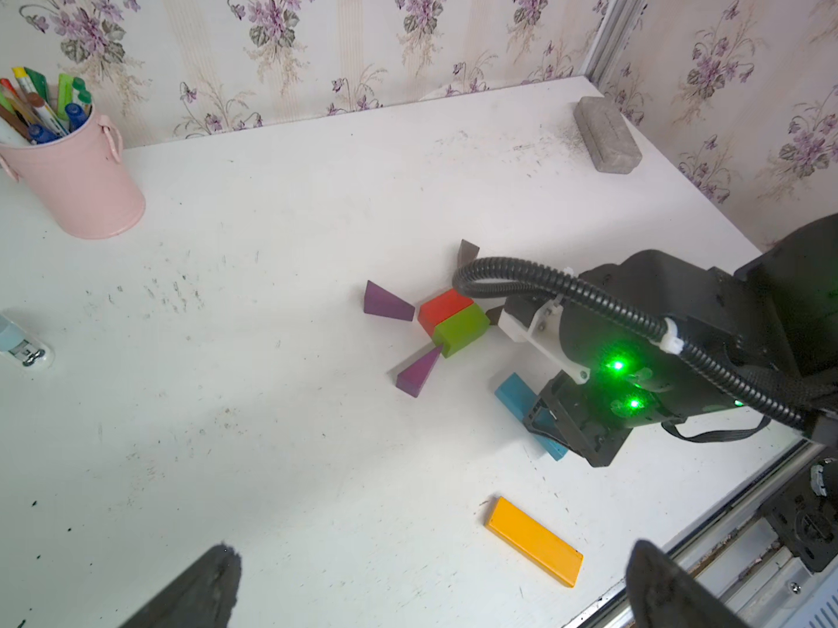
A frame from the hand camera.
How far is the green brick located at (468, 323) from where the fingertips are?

36.5 centimeters.

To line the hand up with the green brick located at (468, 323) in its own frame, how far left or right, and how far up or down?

4.1 centimeters right, then 9.9 centimeters down.

